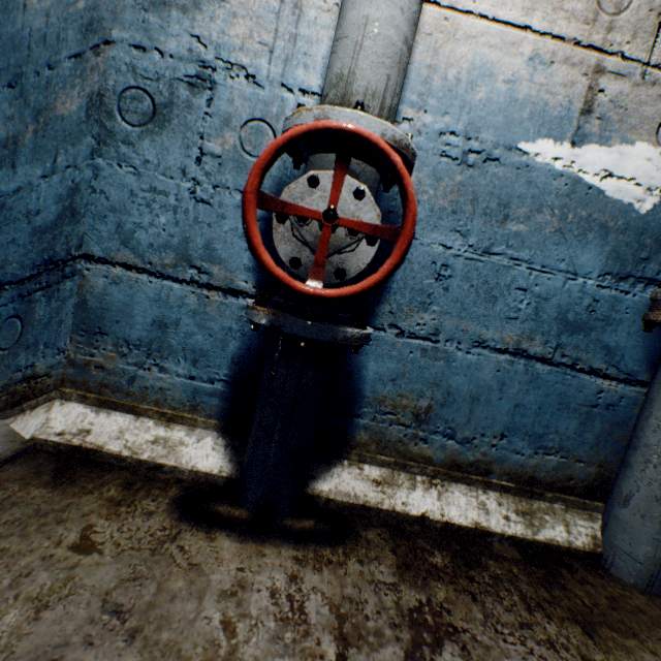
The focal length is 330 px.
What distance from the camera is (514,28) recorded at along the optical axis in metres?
1.00

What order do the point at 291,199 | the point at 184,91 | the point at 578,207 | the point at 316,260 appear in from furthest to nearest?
the point at 578,207 → the point at 184,91 → the point at 291,199 → the point at 316,260

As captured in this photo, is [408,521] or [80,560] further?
[408,521]

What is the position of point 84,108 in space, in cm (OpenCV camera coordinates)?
(-75, -68, 101)

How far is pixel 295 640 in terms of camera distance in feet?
2.19

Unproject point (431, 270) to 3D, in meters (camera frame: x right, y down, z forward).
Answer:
(0.33, -0.20, 1.09)

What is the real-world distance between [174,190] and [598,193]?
4.48 feet

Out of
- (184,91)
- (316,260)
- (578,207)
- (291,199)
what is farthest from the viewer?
(578,207)

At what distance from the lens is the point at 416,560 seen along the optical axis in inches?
37.8

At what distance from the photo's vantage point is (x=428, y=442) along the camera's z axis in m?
1.18

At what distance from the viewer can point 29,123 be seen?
1.01 metres

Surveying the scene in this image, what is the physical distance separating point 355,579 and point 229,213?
110 centimetres

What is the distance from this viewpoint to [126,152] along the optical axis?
103 cm

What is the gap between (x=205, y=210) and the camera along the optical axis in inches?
41.5

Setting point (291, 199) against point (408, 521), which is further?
point (408, 521)

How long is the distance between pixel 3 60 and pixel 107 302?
0.76 m

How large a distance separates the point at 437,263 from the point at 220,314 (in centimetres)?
74

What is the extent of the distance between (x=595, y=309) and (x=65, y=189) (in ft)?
5.82

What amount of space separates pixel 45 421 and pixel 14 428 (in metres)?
0.12

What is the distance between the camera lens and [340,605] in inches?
30.1

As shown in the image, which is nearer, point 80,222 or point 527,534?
point 80,222

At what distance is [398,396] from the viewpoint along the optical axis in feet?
3.77

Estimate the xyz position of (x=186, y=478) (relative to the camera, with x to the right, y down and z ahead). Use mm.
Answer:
(-467, 481, 1072)
